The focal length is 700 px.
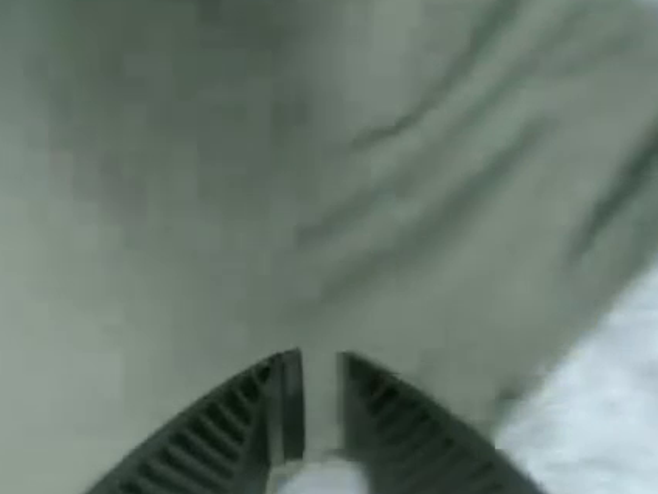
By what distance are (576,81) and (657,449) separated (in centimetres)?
10.3

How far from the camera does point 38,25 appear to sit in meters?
0.17

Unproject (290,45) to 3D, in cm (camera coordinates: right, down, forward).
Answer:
(-0.9, -4.8, 16.8)

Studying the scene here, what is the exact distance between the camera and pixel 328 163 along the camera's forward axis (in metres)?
0.17

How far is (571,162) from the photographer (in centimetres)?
17.1

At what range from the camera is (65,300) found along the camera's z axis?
0.630ft

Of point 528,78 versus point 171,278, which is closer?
point 528,78

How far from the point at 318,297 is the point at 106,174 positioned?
0.06m

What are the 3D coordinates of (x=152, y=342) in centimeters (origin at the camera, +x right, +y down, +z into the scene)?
(-4.8, 2.6, 19.3)

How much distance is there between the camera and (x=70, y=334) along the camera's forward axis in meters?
0.20

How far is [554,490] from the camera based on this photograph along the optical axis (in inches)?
7.78

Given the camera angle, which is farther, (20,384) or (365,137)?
(20,384)

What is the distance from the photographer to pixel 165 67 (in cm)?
17.2

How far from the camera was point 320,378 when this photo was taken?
0.19 meters

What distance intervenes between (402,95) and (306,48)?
26mm

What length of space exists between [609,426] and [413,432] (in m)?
0.11

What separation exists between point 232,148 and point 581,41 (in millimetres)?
88

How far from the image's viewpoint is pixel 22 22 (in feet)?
0.56

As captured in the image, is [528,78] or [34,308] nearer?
[528,78]

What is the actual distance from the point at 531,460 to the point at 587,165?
0.08 m

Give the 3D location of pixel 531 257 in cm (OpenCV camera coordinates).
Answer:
(5.2, 0.3, 17.9)
